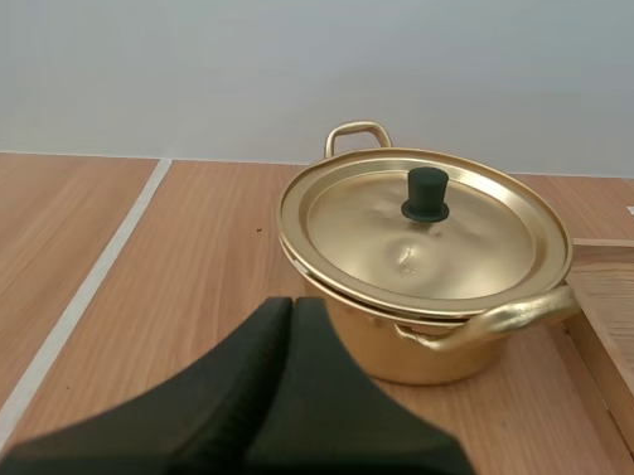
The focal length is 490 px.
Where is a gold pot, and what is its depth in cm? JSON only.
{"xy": [432, 253], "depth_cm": 25.9}
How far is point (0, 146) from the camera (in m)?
0.477
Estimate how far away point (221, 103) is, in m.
0.462
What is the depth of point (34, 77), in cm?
44.3
